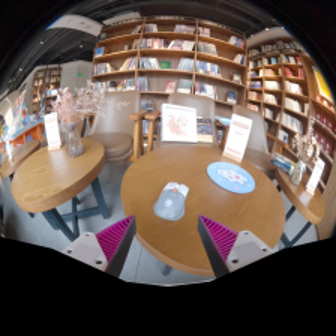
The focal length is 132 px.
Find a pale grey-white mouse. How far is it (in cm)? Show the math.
Location: (173, 198)
Edges: (158, 198), (183, 203)
Span in the image = √((183 − 158)² + (203 − 198)²) = 25 px
True span ≈ 5.7 cm
Distance from the camera = focal length × true span ÷ span in the image = 132 × 5.7 ÷ 25 = 30.1 cm
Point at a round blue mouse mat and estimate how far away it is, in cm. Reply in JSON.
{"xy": [231, 177], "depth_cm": 44.5}
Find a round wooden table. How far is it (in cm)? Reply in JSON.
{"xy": [165, 237], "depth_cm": 23.9}
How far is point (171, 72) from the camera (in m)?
1.635
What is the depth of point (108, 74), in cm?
156.2
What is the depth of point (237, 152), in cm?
57.4
